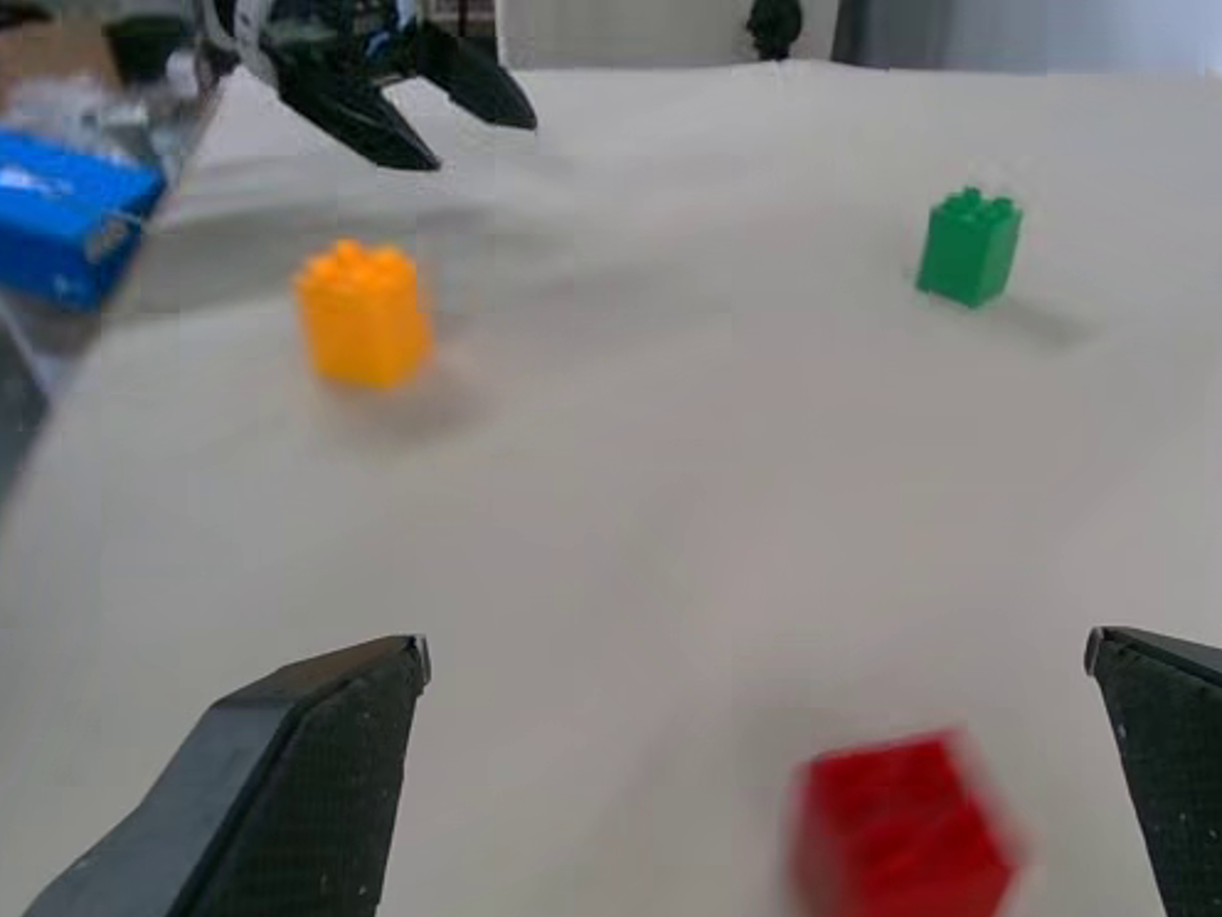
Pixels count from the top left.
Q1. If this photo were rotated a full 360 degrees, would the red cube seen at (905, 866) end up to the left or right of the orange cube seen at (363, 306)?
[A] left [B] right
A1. B

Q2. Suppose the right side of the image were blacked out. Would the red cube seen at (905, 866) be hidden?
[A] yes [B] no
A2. A

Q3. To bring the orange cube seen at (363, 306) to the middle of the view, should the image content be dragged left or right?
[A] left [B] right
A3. B

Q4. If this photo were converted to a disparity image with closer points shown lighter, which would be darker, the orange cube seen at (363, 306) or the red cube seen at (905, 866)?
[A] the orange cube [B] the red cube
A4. A

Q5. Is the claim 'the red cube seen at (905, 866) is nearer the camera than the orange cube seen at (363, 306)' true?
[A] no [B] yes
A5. B

